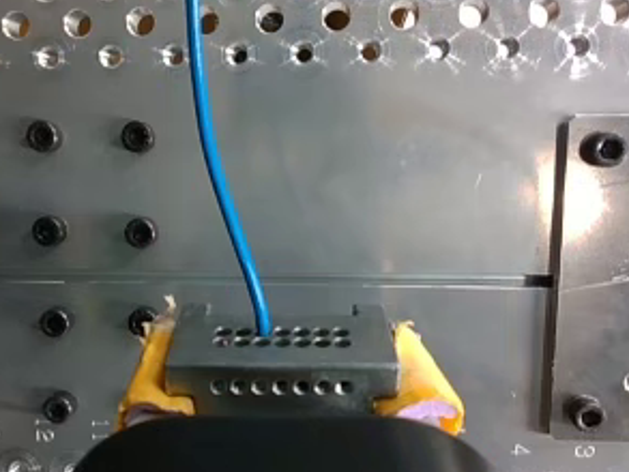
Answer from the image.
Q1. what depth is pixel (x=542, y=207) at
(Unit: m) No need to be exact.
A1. Looks like 0.20 metres.

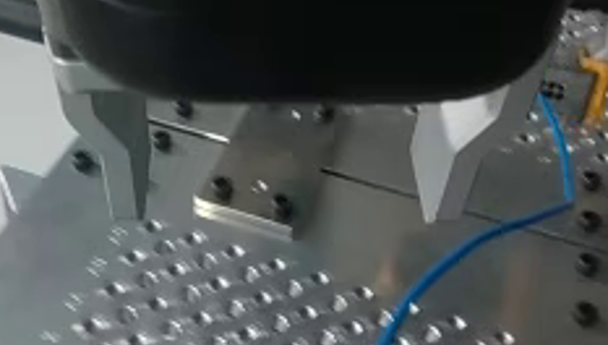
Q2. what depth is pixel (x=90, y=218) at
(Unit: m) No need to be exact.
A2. Looks like 0.36 metres.

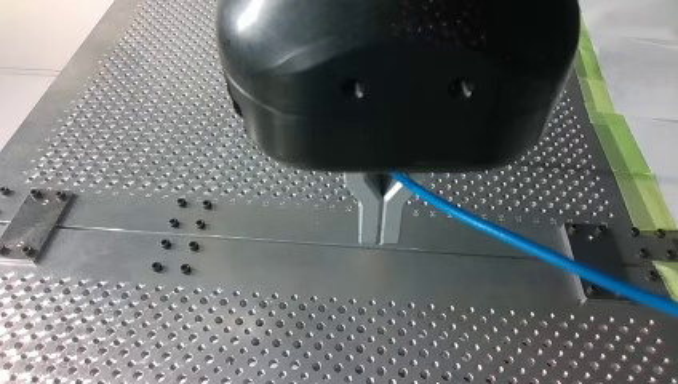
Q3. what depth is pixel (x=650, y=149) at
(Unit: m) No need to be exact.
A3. Looks like 0.66 metres.

